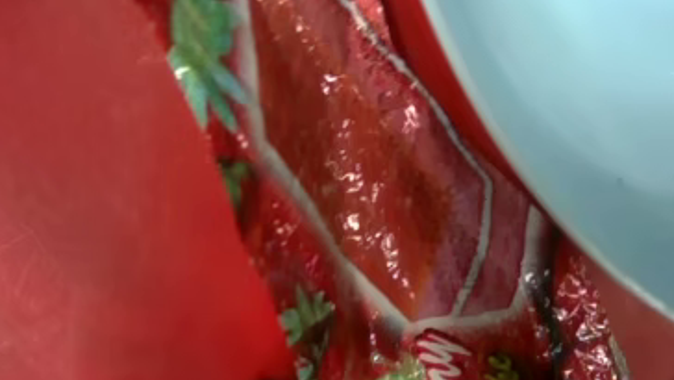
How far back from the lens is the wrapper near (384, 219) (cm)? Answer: 8.7 centimeters from the camera.
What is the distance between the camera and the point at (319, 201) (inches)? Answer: The point at (319, 201) sits about 3.3 inches away.
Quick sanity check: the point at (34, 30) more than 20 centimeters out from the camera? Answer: no
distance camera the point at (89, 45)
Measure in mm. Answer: Approximately 88 millimeters.
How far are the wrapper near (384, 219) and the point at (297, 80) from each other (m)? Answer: Close to 0.023 meters.
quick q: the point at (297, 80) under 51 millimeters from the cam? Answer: no
